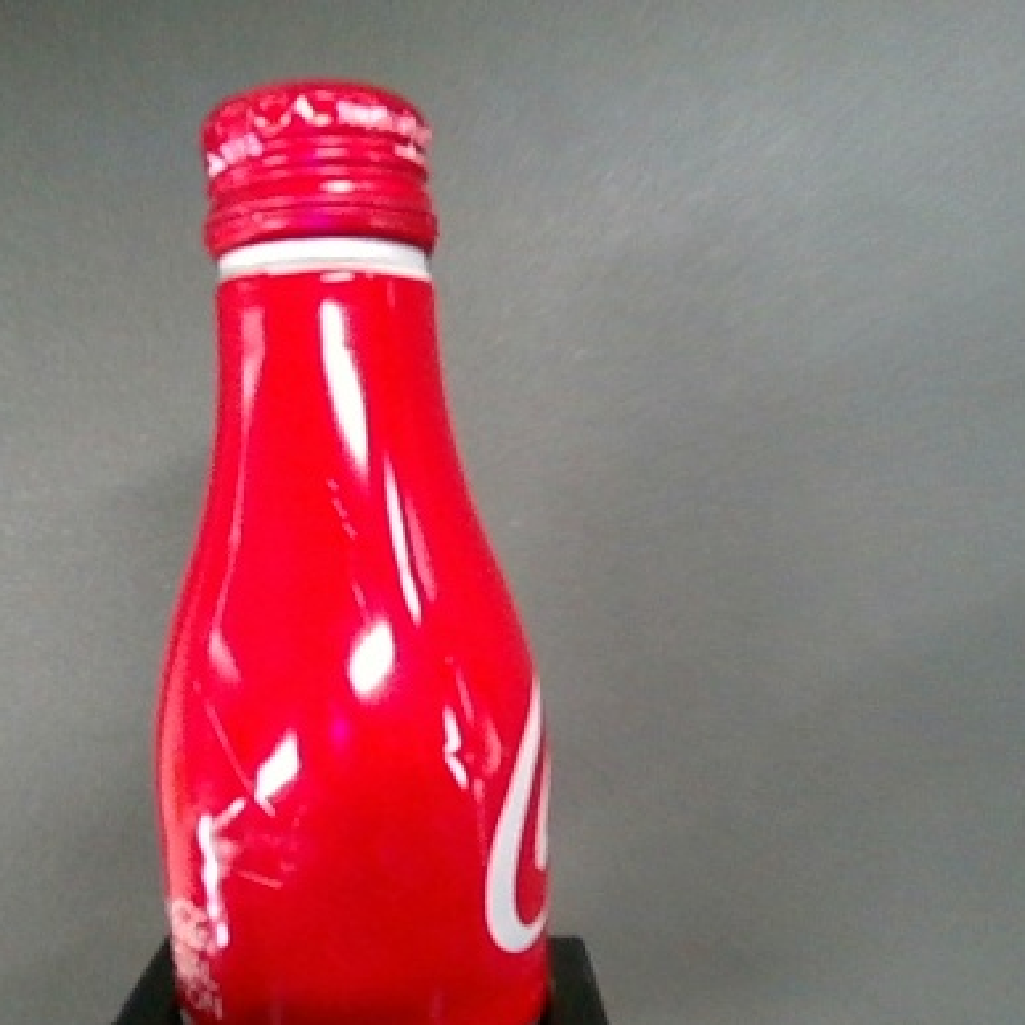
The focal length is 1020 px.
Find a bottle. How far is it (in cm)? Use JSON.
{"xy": [350, 761], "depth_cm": 10.8}
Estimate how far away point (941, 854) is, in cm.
26.3
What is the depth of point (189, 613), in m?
0.118
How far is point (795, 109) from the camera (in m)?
0.237
